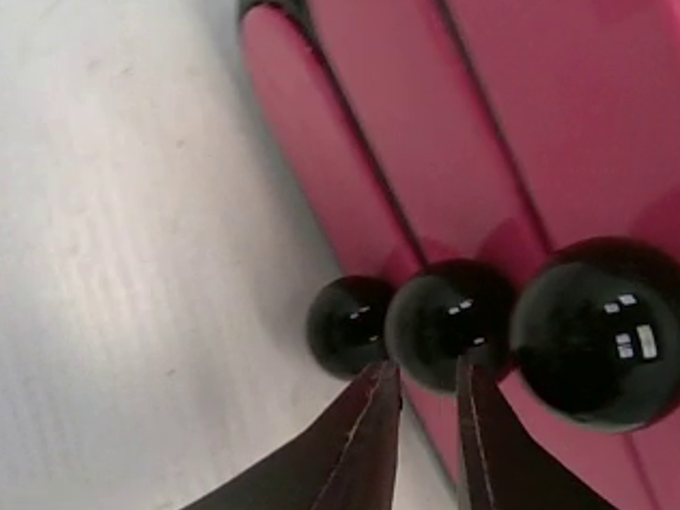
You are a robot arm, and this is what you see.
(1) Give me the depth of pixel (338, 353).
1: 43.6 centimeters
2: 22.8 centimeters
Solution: 2: 22.8 centimeters
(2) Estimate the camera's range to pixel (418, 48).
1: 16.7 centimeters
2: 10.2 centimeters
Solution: 1: 16.7 centimeters
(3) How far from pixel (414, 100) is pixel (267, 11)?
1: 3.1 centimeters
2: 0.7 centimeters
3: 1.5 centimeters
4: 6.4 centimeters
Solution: 4: 6.4 centimeters
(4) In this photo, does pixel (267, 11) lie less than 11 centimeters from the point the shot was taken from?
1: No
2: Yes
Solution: 1: No
